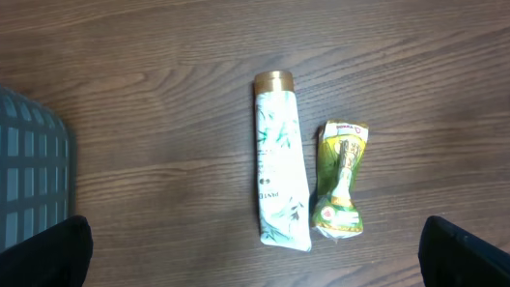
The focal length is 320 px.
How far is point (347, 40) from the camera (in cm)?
42.3
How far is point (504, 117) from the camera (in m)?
0.415
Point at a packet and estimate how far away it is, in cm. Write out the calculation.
Location: (343, 136)
Edge pixels: (336, 239), (343, 121)
Span in the image = sqrt((343 - 336)**2 + (239 - 121)**2) = 118 px
Real span ~ 13.3 cm
Depth = focal length * real span / span in the image = 320 * 13.3 / 118 = 36.1 cm
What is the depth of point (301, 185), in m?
0.359
